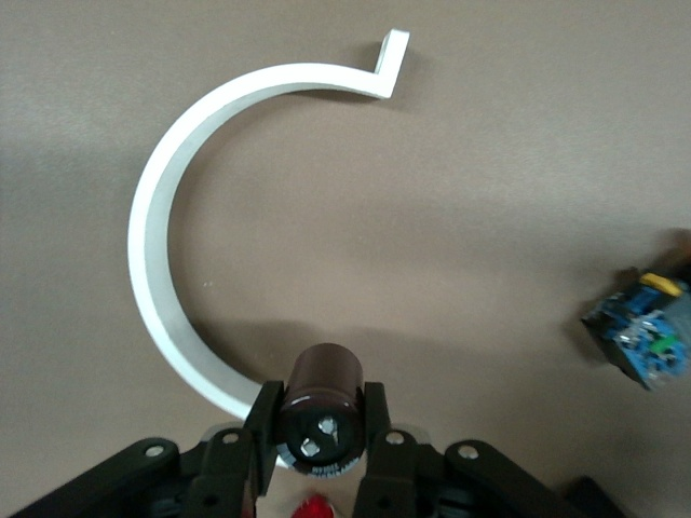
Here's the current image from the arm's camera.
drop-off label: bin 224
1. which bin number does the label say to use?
bin 224
2. Less than 8.8 cm between the lens and pixel (x=376, y=331)? (yes/no)
no
3. please estimate depth for the white C-shaped clamp seen at (x=162, y=247)
I need it in cm. A rough figure will do.
19 cm
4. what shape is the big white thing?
it's curved like a letter c, with a bent tab at the top end.
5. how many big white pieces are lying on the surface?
there's just one.
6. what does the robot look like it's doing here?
it seems to be gripping a dark brown cylinder, maybe to pick it up or move it.
